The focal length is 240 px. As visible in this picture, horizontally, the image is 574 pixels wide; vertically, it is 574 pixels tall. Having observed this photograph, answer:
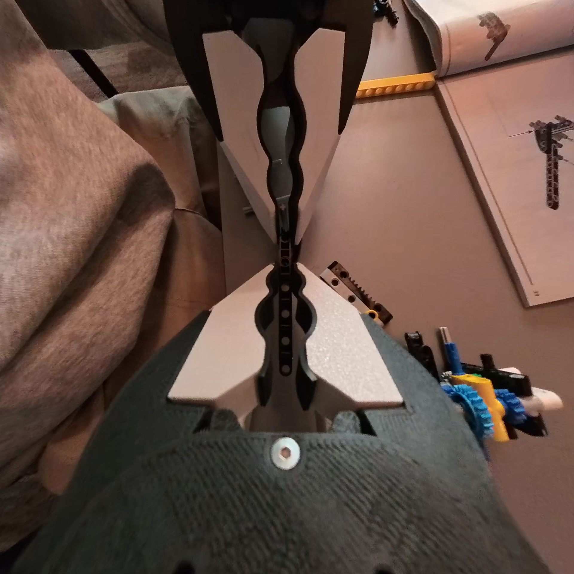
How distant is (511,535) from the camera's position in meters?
0.04

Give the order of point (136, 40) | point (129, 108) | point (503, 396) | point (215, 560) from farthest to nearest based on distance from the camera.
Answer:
point (129, 108) → point (136, 40) → point (503, 396) → point (215, 560)

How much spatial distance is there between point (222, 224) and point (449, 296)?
175 mm

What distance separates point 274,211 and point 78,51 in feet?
2.31

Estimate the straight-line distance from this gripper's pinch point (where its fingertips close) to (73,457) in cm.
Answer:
20.8

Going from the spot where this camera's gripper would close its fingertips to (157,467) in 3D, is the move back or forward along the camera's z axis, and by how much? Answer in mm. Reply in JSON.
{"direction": "back", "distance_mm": 105}

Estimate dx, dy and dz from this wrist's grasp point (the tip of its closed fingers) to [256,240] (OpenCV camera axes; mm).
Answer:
(-23, -21, 34)

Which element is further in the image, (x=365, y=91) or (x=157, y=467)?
(x=365, y=91)

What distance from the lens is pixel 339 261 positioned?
0.586 ft

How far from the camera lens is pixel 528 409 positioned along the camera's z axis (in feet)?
0.34

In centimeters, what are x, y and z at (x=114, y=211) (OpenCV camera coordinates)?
(-11.3, -4.9, 15.8)

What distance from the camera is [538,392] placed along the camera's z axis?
107 millimetres

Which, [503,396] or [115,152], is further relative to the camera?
[115,152]

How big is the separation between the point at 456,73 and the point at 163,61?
1.49m

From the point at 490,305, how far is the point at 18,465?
1.160 feet

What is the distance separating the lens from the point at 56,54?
3.789 feet

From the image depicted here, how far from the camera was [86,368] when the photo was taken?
16.1 cm

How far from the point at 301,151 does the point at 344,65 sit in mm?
42

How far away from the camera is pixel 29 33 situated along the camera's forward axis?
0.16m

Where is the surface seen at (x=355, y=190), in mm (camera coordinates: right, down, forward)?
(54, -75, 188)

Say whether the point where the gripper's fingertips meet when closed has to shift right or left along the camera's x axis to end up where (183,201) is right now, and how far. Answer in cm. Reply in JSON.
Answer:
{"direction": "left", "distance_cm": 10.2}

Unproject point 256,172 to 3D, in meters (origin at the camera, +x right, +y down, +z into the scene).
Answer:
(-0.016, -0.062, 0.130)

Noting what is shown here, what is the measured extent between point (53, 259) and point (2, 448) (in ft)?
0.43

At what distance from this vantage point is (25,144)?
0.473 ft

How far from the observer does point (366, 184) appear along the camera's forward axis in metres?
0.19

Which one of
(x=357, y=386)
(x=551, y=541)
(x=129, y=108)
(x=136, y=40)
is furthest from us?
(x=129, y=108)

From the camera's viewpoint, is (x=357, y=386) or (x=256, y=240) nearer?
(x=357, y=386)
